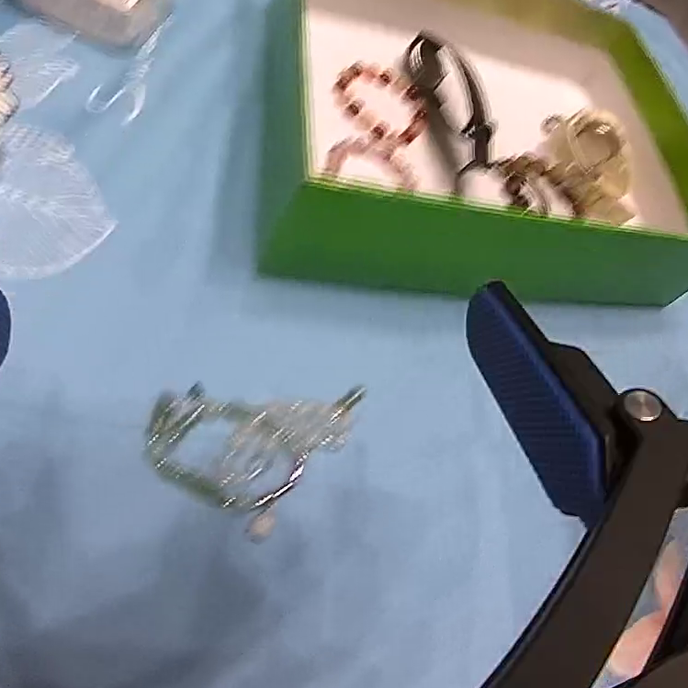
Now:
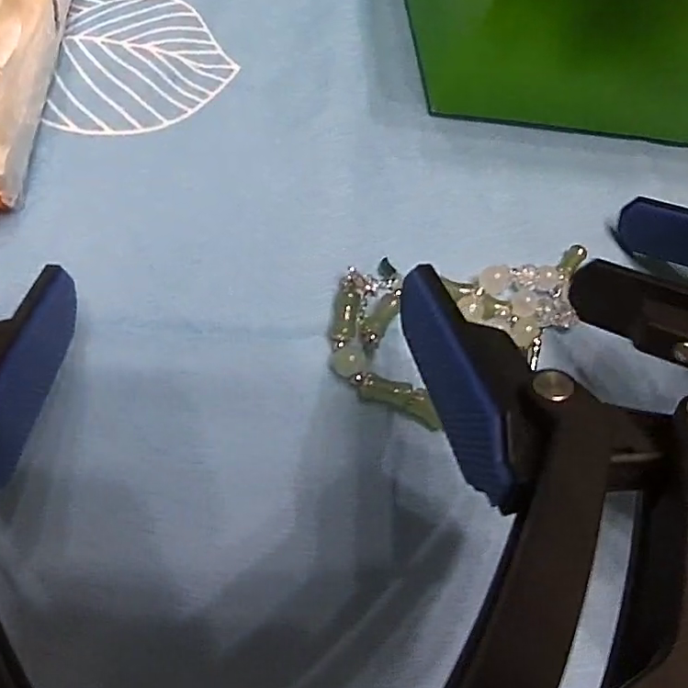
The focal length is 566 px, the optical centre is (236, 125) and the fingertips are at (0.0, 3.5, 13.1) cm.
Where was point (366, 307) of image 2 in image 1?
[174, 416]
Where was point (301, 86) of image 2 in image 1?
[158, 246]
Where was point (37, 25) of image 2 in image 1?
out of view
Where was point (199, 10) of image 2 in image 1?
[92, 172]
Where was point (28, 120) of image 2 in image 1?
out of view
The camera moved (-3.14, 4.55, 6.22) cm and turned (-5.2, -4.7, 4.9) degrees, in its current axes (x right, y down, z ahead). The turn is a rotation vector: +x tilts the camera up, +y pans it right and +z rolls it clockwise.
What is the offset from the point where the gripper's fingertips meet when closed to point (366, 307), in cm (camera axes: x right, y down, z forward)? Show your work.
In image 1: (174, 416)
Lens distortion: too large to triangulate
Estimated depth ≈ 13.9 cm
Right of the camera ≈ 3.4 cm
Down from the camera ≈ 4.8 cm
Offset = (right, down, depth) − fingertips = (3.4, 4.8, 13.9) − (0.0, 3.5, 13.1) = (3.4, 1.3, 0.8) cm
Between the fingers? maybe
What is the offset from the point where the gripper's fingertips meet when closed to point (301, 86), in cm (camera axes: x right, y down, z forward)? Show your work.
In image 1: (158, 246)
Lens distortion: small
Without the rotation = (158, 246) rotated by (5.2, 4.7, -4.9) degrees = (214, 197)
Parallax in y = 197 − 86 = 111 px
Pixels from centre = 197 − 125 = 72 px
Depth = (focal length × move down − pixels from centre × move ahead) / parallax = (566 × 4.55 − 72 × 6.22) / 111 = (2575.3 − 447.84) / 111 = 2127.46 / 111 = 19.2 cm
Right of the camera = (x − centre x) × depth / focal length = (301 − 236) × 19.2 / 566 = 2.2 cm
Down from the camera = (y − centre y) × depth / focal length = (86 − 125) × 19.2 / 566 = -1.3 cm
Offset = (right, down, depth) − fingertips = (2.2, -1.3, 19.2) − (0.0, 3.5, 13.1) = (2.2, -4.8, 6.1) cm
Between the fingers? no
